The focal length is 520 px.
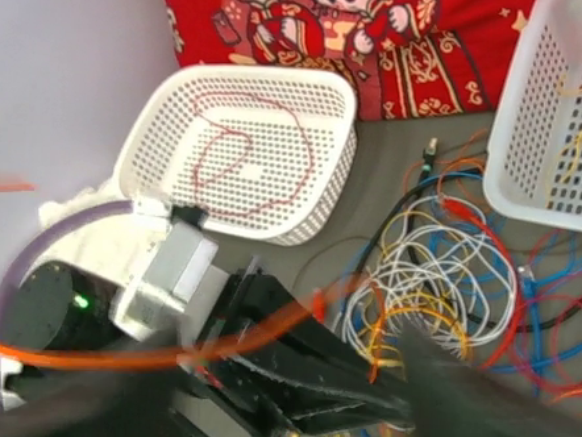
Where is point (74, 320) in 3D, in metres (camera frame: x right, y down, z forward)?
(-0.114, 0.054, 0.270)

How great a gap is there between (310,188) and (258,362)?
1.527 ft

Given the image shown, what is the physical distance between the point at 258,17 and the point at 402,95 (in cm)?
21.6

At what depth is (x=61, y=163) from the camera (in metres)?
0.815

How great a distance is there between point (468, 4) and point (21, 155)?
0.631 metres

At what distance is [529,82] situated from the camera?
20.60 inches

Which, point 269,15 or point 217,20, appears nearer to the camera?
point 269,15

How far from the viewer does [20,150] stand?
2.500 feet

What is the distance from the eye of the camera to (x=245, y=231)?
62.4 centimetres

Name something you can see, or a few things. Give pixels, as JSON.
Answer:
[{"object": "orange cable", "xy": [42, 358]}]

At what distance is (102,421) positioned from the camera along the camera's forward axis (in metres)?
0.075

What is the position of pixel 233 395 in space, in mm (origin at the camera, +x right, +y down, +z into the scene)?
(-30, 94, 269)

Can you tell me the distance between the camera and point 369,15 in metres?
0.596

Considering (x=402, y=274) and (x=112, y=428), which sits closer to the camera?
(x=112, y=428)

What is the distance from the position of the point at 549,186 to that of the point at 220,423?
1.539 ft

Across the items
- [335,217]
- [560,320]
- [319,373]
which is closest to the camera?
[319,373]

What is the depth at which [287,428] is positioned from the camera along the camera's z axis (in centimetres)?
30.0

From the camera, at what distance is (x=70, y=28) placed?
0.767 m
